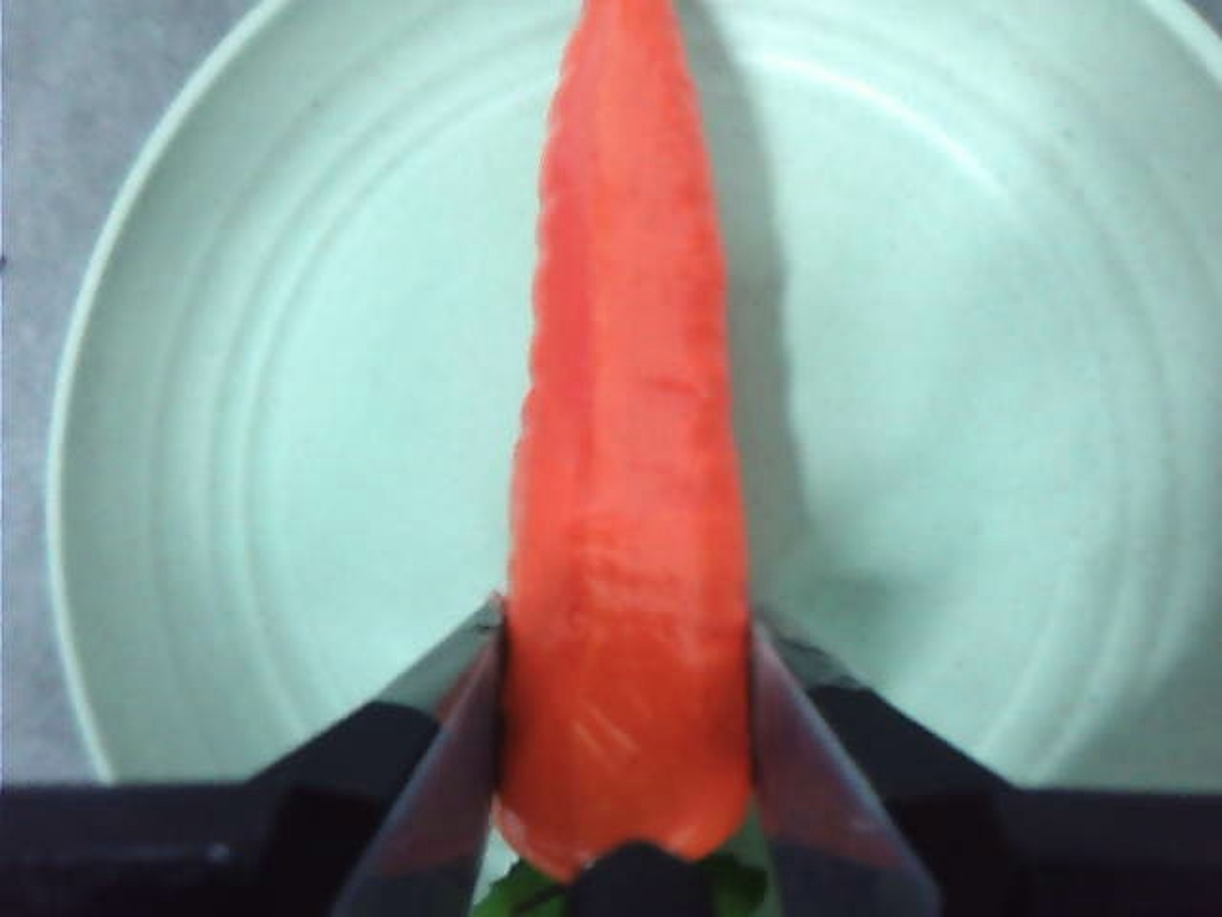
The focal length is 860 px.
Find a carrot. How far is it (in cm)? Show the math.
Pixel: (621, 459)
Edge pixels: (520, 440), (734, 440)
Apparent span = 734 − 520 = 214 px
Actual span ≈ 3.0 cm
Distance = focal length × actual span / apparent span = 860 × 3.0 / 214 = 12.1 cm
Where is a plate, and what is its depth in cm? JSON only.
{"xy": [247, 383], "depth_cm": 17.0}
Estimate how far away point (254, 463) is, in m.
0.168
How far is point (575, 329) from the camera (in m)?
0.120
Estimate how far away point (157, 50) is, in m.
0.182
